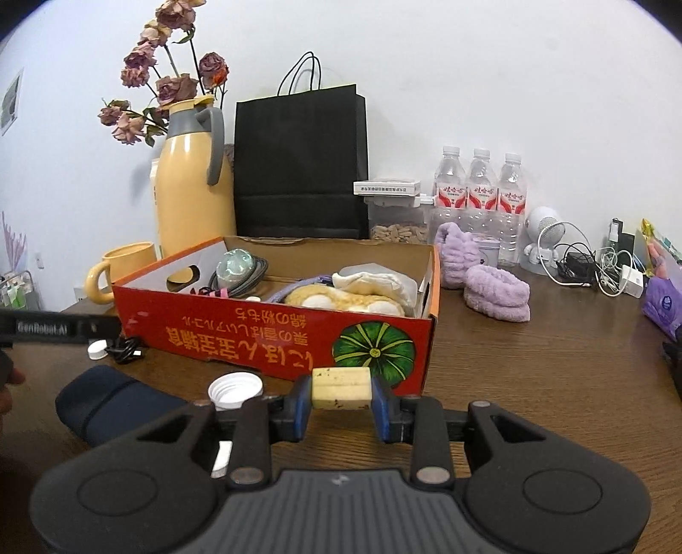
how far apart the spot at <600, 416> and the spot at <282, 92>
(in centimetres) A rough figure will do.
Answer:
76 centimetres
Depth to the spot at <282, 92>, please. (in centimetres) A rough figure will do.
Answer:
57 centimetres
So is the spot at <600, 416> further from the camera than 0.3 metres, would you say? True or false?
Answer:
false
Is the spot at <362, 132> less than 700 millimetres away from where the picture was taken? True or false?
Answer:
true
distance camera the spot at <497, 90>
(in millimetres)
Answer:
468 millimetres
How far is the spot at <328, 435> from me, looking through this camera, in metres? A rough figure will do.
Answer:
0.20 metres
